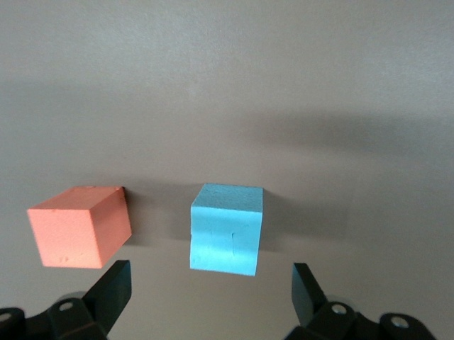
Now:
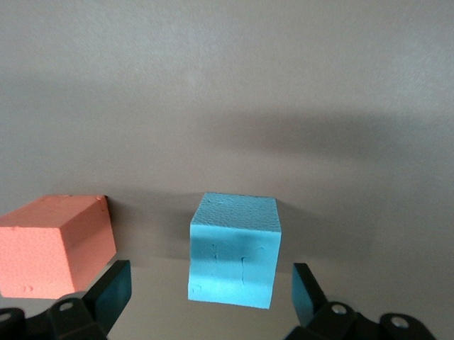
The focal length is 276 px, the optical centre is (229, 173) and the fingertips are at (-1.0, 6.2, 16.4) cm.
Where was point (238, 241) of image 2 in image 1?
[228, 219]
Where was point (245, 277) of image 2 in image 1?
[235, 249]
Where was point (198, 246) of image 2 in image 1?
[197, 224]
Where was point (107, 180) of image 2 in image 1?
[124, 174]
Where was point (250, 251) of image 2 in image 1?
[239, 228]
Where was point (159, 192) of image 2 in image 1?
[167, 183]
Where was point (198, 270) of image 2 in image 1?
[197, 244]
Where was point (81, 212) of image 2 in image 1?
[104, 198]
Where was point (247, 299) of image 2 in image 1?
[237, 267]
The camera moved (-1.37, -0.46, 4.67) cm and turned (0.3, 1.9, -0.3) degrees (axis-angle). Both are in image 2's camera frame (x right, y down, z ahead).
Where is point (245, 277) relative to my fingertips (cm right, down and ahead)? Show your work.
Same point in image 1: (235, 249)
Lens distortion: small
Without the rotation = (235, 249) rotated by (-0.3, -1.9, 0.3) degrees = (225, 251)
Shift in y = 251 - 277 = -26 px
Pixels from centre = 251 - 173 = 78 px
Depth = (focal length * move down - pixels from centre * move ahead) / shift = (276 * (-0.46) - 78 * 4.67) / (-26) = (-126.96 - 364.26) / (-26) = -491.22 / (-26) = 18.9 cm
Right of the camera = (x - centre x) * depth / focal length = (245 - 229) * 18.9 / 276 = 1.1 cm
Down from the camera = (y - centre y) * depth / focal length = (277 - 173) * 18.9 / 276 = 7.1 cm
From the fingertips = (right, down, depth) - fingertips = (1.1, 7.1, 18.9) - (-1.0, 6.2, 16.4) = (2.1, 0.9, 2.5) cm
Between the fingers? no
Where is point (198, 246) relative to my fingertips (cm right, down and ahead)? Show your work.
Same point in image 1: (197, 224)
Lens distortion: small
Without the rotation = (197, 224) rotated by (-0.3, -1.9, 0.3) degrees = (187, 226)
Shift in y = 226 - 246 = -20 px
Pixels from centre = 226 - 173 = 53 px
Depth = (focal length * move down - pixels from centre * move ahead) / shift = (276 * (-0.46) - 53 * 4.67) / (-20) = (-126.96 - 247.51) / (-20) = -374.47 / (-20) = 18.7 cm
Right of the camera = (x - centre x) * depth / focal length = (198 - 229) * 18.7 / 276 = -2.1 cm
Down from the camera = (y - centre y) * depth / focal length = (246 - 173) * 18.7 / 276 = 4.9 cm
From the fingertips = (right, down, depth) - fingertips = (-2.1, 4.9, 18.7) - (-1.0, 6.2, 16.4) = (-1.1, -1.3, 2.3) cm
Between the fingers? no
